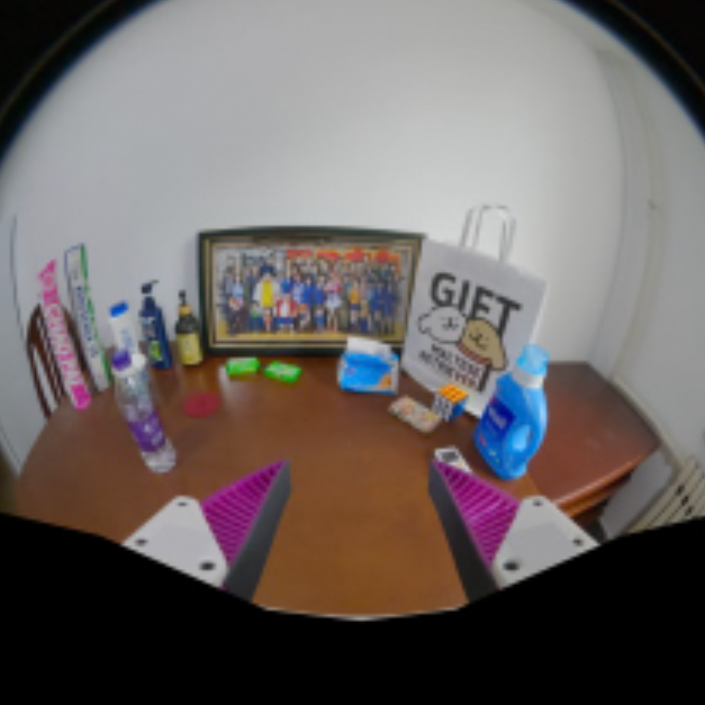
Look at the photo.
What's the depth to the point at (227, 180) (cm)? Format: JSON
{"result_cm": 64.0}

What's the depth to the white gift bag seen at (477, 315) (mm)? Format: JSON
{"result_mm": 562}

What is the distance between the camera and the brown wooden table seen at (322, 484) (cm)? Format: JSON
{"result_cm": 45.8}

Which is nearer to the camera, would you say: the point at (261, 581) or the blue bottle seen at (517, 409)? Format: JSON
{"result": "point at (261, 581)"}

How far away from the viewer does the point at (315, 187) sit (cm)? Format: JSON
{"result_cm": 69.4}

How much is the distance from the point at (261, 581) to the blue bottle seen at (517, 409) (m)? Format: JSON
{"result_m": 0.479}

